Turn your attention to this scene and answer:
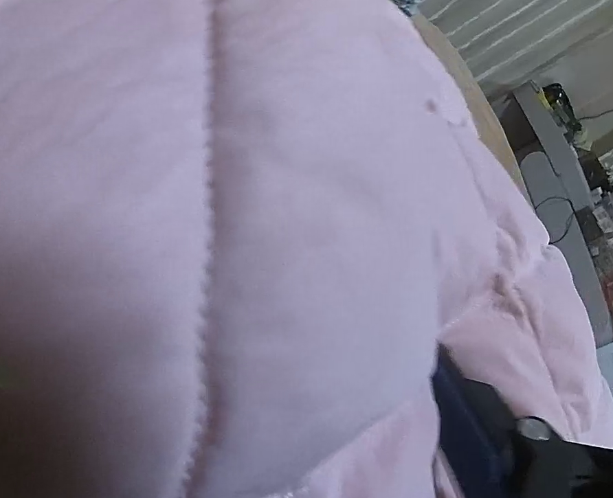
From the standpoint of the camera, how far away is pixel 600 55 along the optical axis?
209.8 centimetres

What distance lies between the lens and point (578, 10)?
188.3cm

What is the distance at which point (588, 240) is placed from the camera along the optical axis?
1811mm

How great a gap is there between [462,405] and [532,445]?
19 millimetres

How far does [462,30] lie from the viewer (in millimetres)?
2186

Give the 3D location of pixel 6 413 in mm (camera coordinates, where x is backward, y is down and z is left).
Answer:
(-47, 25, 43)

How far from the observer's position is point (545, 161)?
195.6 centimetres

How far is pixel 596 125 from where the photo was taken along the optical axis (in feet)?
7.548

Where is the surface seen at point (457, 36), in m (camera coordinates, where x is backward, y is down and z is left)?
(-2.219, -1.260, -0.944)

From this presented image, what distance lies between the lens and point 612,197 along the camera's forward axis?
1.863 metres

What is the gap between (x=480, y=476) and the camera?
0.244 feet

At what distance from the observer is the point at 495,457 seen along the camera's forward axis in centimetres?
7.3

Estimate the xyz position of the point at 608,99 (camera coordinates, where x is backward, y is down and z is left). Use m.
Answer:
(-2.279, -0.997, -2.156)
